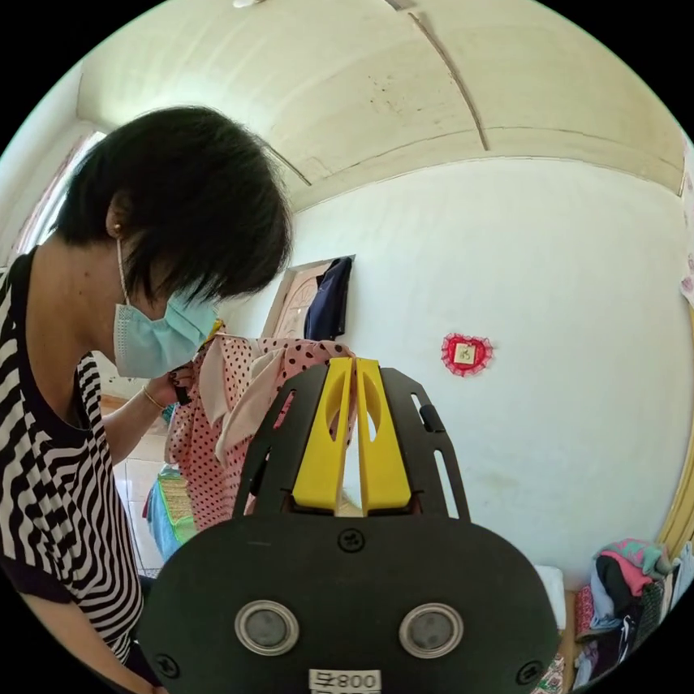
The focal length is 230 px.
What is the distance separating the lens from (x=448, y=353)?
5.381ft

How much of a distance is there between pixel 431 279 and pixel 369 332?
28.87 inches

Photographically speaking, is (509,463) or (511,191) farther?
(511,191)

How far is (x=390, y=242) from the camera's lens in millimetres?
2283

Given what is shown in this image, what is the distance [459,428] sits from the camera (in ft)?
4.62

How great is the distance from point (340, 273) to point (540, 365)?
6.675 ft

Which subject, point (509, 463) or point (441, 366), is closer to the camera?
point (509, 463)

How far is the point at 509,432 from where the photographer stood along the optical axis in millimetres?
1179

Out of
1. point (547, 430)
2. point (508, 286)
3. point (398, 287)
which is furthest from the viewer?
point (398, 287)

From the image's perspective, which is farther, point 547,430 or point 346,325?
point 346,325

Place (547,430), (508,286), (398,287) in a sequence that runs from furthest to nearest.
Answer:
(398,287) → (508,286) → (547,430)

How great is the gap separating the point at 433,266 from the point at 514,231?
784 mm

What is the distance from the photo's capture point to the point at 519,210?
4.789ft

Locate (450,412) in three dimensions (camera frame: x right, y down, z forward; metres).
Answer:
(0.743, 0.459, 1.486)

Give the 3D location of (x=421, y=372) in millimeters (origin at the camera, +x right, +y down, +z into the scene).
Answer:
(585, 191, 1727)

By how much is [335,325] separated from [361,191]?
213.9cm

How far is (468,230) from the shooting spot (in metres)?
1.75

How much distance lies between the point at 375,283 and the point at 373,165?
5.930 feet

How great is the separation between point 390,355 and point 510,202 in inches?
72.16

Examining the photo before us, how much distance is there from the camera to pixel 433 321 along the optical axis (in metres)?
1.77

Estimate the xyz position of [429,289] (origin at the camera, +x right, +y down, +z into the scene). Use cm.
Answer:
(70.3, -50.1, 185.7)

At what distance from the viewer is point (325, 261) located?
2881mm

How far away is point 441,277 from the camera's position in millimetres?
1815
